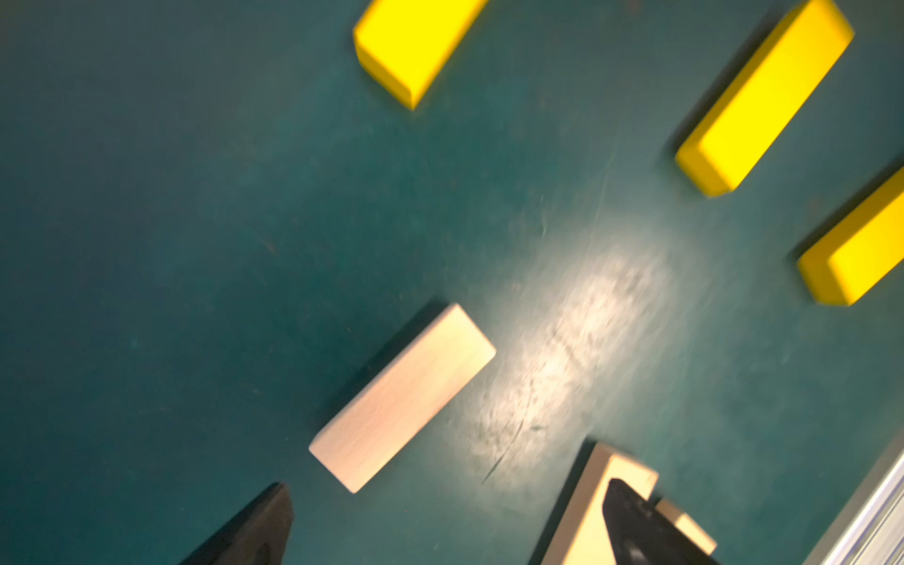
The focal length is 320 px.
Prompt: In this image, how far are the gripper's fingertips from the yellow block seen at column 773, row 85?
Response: Something like 21.7 cm.

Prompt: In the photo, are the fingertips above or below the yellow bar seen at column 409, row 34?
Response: The fingertips appear below the yellow bar seen at column 409, row 34 in the photo.

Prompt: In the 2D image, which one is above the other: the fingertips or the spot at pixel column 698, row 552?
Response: The fingertips appear above the spot at pixel column 698, row 552 in the 2D image.

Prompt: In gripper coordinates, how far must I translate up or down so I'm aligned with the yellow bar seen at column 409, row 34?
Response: You'd move 11.7 cm up.

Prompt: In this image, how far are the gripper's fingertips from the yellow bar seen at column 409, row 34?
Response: Something like 15.0 cm.

